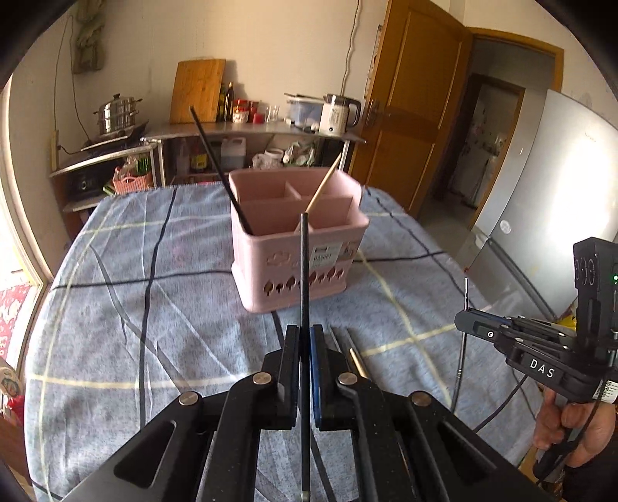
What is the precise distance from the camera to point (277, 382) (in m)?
0.08

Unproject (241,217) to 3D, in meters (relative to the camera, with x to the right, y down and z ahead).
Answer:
(-0.063, -0.052, 0.222)

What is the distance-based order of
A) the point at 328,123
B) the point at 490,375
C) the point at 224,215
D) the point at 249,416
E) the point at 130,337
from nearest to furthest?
1. the point at 249,416
2. the point at 130,337
3. the point at 490,375
4. the point at 224,215
5. the point at 328,123

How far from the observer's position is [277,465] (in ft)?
0.52

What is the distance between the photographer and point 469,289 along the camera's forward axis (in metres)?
0.37

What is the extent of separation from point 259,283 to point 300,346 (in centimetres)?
15.7

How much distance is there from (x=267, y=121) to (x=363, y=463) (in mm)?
1590

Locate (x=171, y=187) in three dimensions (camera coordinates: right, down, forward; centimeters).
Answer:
(-32.0, -19.6, 47.4)

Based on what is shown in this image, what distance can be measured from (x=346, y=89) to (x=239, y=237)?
5.531 ft

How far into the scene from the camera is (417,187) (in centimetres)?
168.5

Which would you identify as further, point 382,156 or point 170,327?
point 382,156

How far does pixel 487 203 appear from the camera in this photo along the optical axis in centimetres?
211.4

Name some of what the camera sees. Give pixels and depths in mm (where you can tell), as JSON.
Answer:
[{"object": "kettle", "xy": [340, 114], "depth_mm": 1051}, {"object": "wooden door", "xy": [417, 97], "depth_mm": 1121}, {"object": "black chopstick", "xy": [304, 270]}, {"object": "steel counter", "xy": [251, 131], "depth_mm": 1017}, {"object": "wooden chopstick", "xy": [324, 183]}, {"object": "fridge", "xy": [541, 193]}]

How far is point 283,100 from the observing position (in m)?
1.27

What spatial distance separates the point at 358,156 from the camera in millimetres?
1368

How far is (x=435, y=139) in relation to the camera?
4.564 feet

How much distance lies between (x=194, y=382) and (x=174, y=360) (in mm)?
34

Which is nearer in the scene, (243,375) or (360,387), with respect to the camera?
(360,387)
